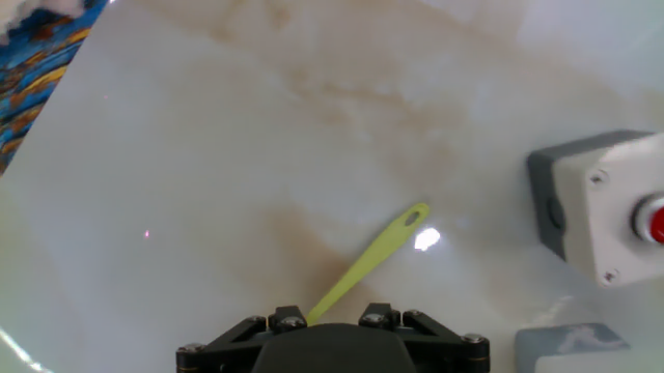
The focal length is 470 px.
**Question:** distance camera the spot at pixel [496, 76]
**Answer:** Approx. 32.7 cm

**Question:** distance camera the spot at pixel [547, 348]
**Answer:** Approx. 33.5 cm

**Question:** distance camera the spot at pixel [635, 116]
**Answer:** Approx. 33.3 cm

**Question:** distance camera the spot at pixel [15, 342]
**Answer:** Approx. 36.4 cm

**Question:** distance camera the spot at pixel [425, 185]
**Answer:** Approx. 34.3 cm

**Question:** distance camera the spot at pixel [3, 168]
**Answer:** Approx. 33.8 cm

